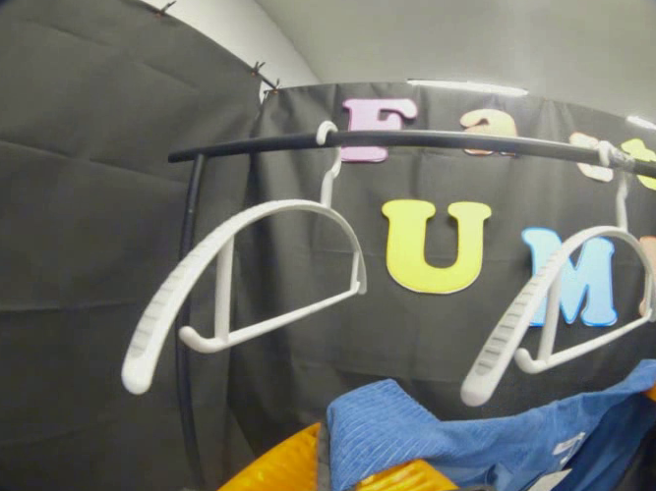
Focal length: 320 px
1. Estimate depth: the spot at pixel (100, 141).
The depth is 64.9 cm.
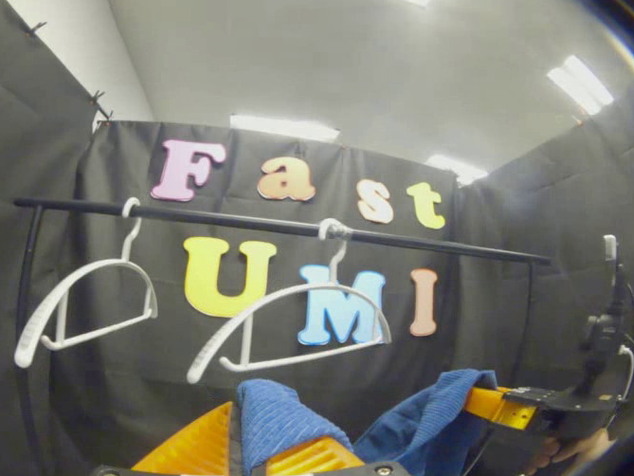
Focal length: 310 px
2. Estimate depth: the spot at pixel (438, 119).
The depth is 255.7 cm.
